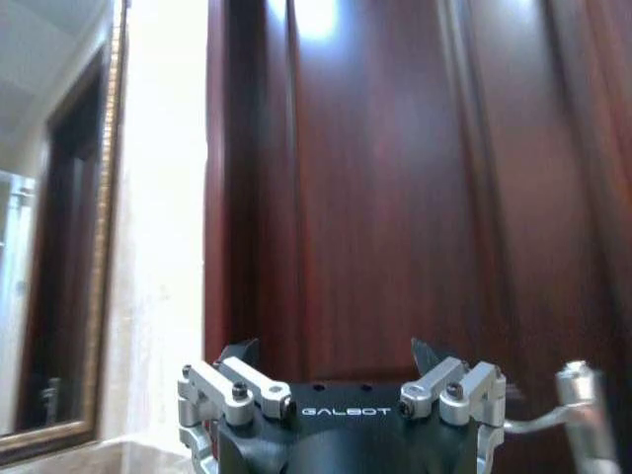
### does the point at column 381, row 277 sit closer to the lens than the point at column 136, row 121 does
Yes

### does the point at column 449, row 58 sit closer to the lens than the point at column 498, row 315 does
No

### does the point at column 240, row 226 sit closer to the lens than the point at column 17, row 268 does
Yes

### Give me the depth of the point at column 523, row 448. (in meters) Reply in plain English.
Approximately 0.455 m.

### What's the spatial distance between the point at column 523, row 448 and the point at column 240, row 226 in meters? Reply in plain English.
About 0.668 m, straight-line.

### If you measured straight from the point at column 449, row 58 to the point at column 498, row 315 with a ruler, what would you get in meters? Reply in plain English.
My estimate is 0.366 m.

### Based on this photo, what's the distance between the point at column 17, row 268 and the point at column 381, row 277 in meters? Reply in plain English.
Looks like 1.844 m.

